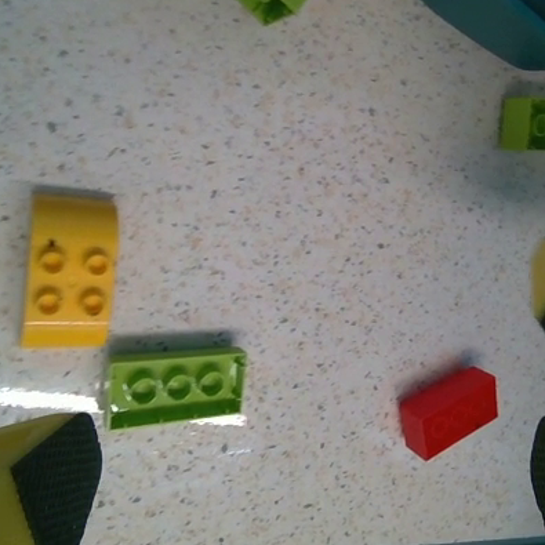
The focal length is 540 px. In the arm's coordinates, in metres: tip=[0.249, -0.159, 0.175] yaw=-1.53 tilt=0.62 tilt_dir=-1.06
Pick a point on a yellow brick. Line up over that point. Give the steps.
Yellow brick: at (71, 269)
Where the gripper would land: (121, 269)
Offset right in the picture: about -0.019 m
Offset up in the picture: about 0.003 m
Picture right, in the arm's axes = (cos(yaw), sin(yaw)) = (cos(-1.53), sin(-1.53)) = (0.041, -0.999)
Picture up, in the arm's axes = (-sin(yaw), cos(yaw)) = (0.999, 0.041)
Move = offset right * picture right + offset up * picture up = -0.019 * (0.041, -0.999) + 0.003 * (0.999, 0.041) = (0.002, 0.019) m
Target = tip + move = (0.249, -0.159) + (0.002, 0.019) = (0.251, -0.140) m
Length of the move = sqrt(0.002^2 + 0.019^2) = 0.019 m
Lined up before moving (within 0.02 m)? 0.019 < 0.02, so yes
